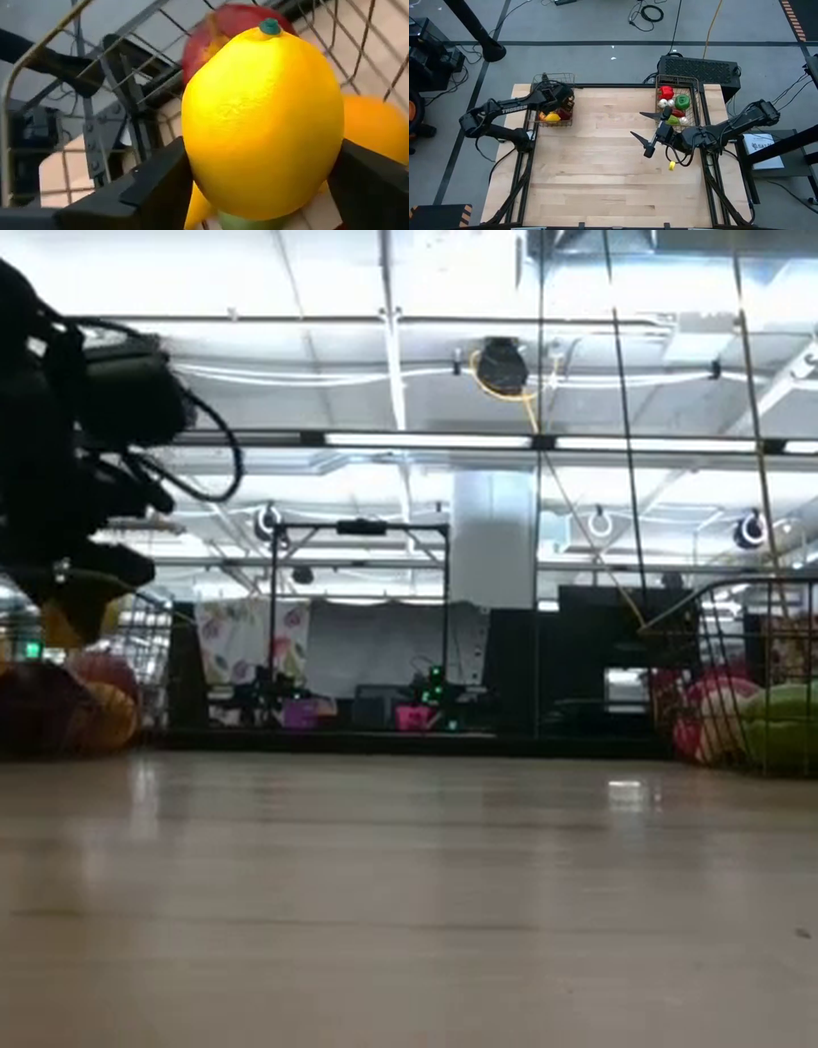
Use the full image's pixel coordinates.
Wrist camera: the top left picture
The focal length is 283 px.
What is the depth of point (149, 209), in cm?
6.5
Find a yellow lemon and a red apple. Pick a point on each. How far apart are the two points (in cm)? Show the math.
Yellow lemon: pixel (261, 126), depth ≈ 7.5 cm
Red apple: pixel (221, 22), depth ≈ 16.4 cm
Gap across the image ≈ 5.5 cm
Depth gap = 16.4 - 7.5 = 8.9 cm
Total distance = sqrt(gap across the image^2 + depth gap^2) = sqrt(5.5^2 + 8.9^2) = 10.5 cm
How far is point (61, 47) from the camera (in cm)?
200.8
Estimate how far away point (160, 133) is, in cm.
27.0
